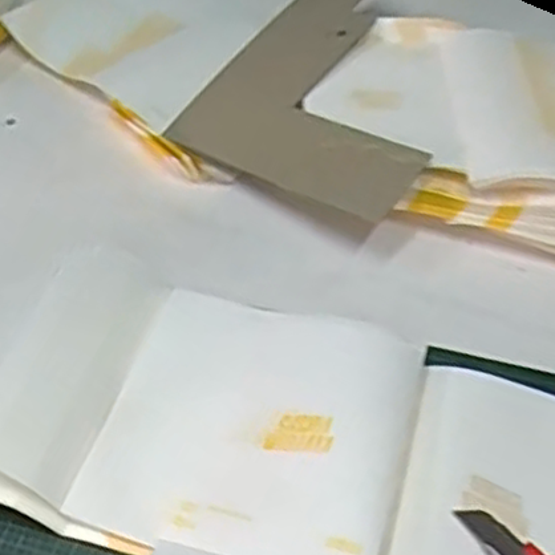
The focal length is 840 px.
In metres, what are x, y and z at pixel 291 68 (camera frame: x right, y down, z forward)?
(0.011, -0.172, 0.711)

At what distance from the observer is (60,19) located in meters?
0.796

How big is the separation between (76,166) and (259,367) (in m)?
0.273

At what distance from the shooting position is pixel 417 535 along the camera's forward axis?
459 millimetres

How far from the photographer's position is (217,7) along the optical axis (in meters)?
0.840

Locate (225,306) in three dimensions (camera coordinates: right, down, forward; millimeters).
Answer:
(-35, 19, 552)

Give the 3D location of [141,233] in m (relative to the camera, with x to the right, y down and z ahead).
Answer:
(-0.103, -0.034, 0.634)

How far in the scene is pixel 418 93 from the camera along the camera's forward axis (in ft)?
2.248

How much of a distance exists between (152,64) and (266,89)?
0.422ft

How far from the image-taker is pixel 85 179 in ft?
2.218

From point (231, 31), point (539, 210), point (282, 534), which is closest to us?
point (282, 534)

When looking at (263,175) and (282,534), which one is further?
(263,175)

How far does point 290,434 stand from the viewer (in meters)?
0.478

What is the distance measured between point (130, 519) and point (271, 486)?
0.078 meters

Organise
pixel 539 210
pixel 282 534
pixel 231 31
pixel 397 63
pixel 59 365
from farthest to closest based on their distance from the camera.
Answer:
1. pixel 231 31
2. pixel 397 63
3. pixel 539 210
4. pixel 59 365
5. pixel 282 534

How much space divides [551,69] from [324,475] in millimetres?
426

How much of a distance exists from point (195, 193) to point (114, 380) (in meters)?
0.215

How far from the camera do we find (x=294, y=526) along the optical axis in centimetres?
43.7

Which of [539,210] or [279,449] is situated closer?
[279,449]

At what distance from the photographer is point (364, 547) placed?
42.4 cm

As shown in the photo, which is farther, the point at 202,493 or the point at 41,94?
the point at 41,94

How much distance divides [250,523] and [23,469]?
127 mm

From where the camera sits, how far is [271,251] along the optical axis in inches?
24.87
